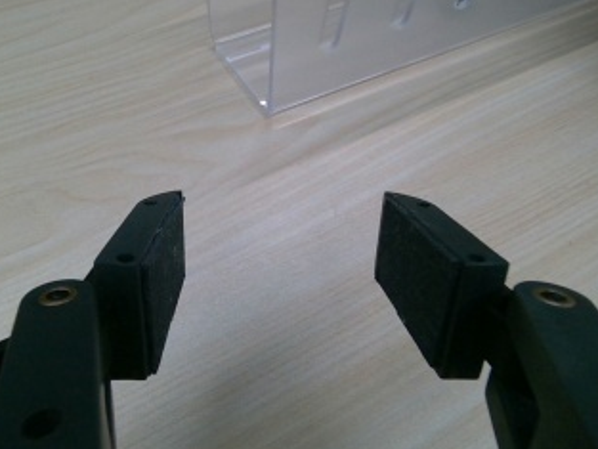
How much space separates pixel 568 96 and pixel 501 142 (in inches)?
2.18

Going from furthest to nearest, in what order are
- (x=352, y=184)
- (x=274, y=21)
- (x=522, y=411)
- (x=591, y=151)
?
(x=591, y=151) → (x=352, y=184) → (x=274, y=21) → (x=522, y=411)

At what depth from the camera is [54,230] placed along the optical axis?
0.154 meters

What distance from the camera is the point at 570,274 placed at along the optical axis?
0.167m

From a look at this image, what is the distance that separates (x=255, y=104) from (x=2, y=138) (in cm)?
11.8

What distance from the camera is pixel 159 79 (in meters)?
0.207

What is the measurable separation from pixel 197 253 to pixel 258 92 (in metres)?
0.093

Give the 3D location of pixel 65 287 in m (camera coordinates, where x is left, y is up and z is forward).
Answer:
(0.041, -0.011, 0.069)

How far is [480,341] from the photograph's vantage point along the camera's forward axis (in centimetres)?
8.0

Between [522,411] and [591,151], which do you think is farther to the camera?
[591,151]

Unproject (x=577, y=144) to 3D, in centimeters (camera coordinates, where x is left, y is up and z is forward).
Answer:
(-12.9, 3.7, 20.6)

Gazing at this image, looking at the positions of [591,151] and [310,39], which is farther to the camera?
[591,151]

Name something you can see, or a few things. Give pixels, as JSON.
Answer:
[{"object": "clear plastic rack", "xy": [348, 44]}]

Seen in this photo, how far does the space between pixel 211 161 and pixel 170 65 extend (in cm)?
7.1

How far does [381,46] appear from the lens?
20.2 cm

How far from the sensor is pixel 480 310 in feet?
0.255

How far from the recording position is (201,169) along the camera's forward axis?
17.7cm

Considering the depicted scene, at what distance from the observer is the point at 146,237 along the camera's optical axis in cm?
8.0
